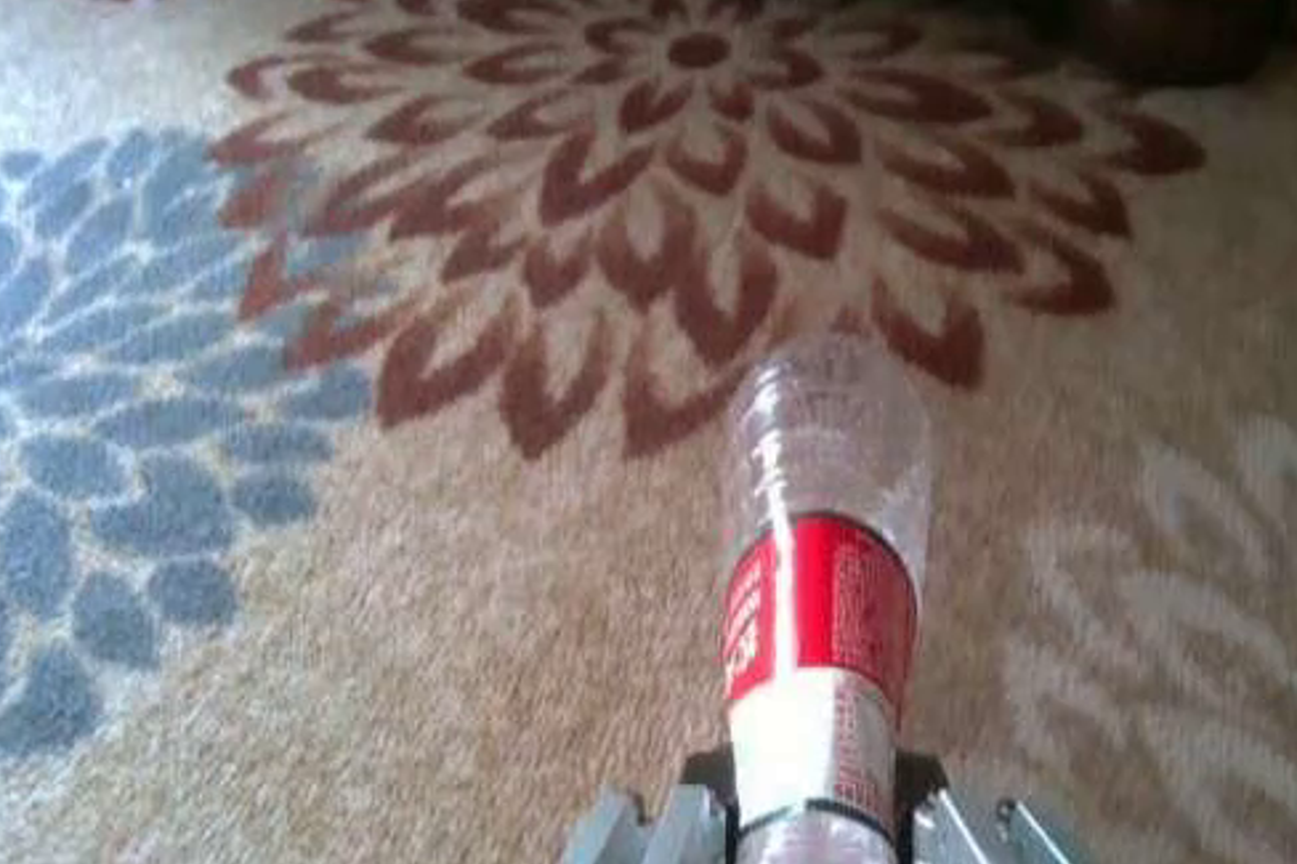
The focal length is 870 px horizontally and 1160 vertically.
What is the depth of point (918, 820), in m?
0.165
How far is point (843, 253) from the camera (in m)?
0.412
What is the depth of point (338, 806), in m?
0.262
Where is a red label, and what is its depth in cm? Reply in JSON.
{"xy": [817, 594], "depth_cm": 18.8}
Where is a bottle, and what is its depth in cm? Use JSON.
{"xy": [827, 461], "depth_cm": 21.2}
